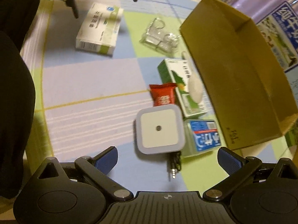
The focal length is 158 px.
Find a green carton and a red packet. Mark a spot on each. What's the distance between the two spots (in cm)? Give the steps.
Green carton: at (180, 84), depth ~ 25.3 cm
Red packet: at (164, 95), depth ~ 24.0 cm
Gap in the image plane ~ 3.2 cm
Depth gap = 25.3 - 24.0 = 1.3 cm
Total distance = sqrt(gap in the image plane**2 + depth gap**2) = sqrt(3.2**2 + 1.3**2) = 3.5 cm
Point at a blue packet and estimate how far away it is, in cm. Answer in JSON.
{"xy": [204, 136], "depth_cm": 23.3}
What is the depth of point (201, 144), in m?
0.223
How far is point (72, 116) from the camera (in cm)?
17.2
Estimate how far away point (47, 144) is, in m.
0.144
